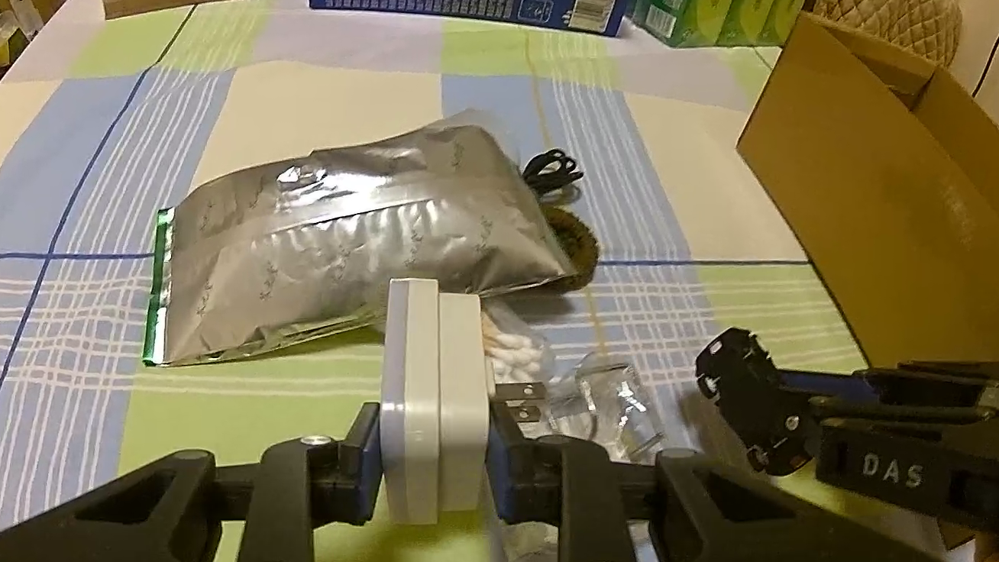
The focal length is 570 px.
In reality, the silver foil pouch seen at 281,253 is 7.9 cm wide.
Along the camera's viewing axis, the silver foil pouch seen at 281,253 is 23.0 cm out.
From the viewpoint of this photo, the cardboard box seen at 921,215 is 23.1 cm away.
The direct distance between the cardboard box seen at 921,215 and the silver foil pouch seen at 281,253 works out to 33.5 cm.
